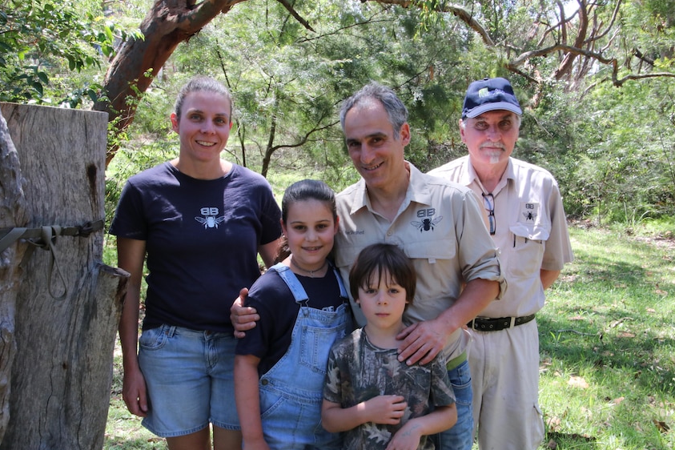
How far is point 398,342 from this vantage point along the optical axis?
6.89ft

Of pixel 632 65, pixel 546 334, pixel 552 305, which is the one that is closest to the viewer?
pixel 546 334

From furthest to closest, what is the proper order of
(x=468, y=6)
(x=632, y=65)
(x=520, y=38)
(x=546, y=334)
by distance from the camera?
1. (x=632, y=65)
2. (x=520, y=38)
3. (x=468, y=6)
4. (x=546, y=334)

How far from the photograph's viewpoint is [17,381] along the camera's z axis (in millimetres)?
1790

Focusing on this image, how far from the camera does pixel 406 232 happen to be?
227cm

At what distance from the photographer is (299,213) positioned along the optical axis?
2219 millimetres

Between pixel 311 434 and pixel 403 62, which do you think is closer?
pixel 311 434

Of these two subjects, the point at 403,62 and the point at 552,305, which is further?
the point at 403,62

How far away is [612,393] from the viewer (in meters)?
4.12

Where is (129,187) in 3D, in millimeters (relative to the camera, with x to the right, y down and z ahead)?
(-847, -151, 2302)

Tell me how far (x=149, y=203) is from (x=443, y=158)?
7.98m

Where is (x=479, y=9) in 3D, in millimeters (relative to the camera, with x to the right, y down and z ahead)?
(2972, -4524, 11857)

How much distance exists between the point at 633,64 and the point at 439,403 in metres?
29.4

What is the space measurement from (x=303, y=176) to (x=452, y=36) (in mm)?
3441

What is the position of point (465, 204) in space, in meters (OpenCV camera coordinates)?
(0.51, -0.08, 2.27)

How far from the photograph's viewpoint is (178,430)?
2308 millimetres

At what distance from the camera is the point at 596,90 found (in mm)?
14192

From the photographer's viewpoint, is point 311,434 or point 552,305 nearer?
point 311,434

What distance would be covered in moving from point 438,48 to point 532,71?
6488 mm

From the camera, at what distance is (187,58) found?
686 cm

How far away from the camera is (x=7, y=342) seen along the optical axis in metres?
1.67

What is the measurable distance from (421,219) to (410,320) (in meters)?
0.41

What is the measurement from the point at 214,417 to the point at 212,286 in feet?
1.84
